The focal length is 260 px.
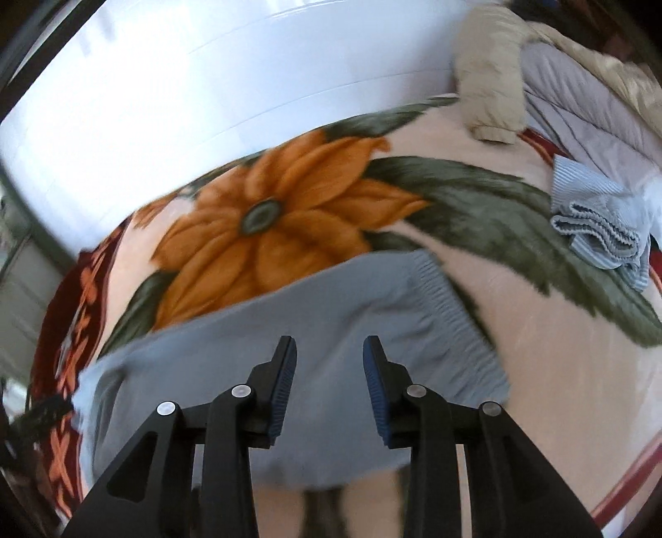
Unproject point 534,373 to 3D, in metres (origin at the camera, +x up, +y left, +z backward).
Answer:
(-0.074, -0.158, -0.142)

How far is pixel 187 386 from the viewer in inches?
8.54

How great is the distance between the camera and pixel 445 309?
172 mm

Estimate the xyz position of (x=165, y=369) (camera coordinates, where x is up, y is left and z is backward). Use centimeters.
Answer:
(-10.7, 19.3, -23.9)

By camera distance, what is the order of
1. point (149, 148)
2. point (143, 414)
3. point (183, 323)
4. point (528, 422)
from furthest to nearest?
point (149, 148) > point (183, 323) > point (143, 414) > point (528, 422)

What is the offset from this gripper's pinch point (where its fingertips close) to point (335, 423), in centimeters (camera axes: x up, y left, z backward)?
(-6.6, -0.2, -3.2)

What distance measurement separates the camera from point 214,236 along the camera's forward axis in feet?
1.337

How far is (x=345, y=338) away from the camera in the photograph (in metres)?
0.195

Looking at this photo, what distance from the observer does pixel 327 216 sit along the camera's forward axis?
1.161 feet

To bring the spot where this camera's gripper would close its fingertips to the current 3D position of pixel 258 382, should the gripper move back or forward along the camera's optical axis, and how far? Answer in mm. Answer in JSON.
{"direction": "back", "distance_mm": 45}

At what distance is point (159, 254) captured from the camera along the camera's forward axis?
43.2cm

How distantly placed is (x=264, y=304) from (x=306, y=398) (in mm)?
103

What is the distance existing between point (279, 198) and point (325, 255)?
172mm

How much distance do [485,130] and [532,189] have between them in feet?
0.482

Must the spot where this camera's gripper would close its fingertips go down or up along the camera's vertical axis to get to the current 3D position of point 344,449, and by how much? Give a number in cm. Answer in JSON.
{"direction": "down", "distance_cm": 8.2}

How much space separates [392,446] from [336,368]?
0.120 metres

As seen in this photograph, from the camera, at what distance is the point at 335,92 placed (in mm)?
534

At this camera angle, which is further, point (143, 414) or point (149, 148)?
point (149, 148)

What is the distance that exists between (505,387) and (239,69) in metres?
0.721

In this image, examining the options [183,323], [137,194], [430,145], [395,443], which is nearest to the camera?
[395,443]

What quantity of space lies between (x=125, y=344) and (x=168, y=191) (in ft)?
1.621

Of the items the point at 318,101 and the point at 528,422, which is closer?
the point at 528,422

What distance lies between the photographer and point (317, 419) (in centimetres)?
16.6

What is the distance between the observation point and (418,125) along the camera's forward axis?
0.400 m

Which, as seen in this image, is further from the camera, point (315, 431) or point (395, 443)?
point (315, 431)

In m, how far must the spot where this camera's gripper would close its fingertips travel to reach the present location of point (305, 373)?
0.075

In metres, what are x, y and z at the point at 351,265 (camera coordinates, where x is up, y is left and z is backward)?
(0.011, -0.018, -0.228)
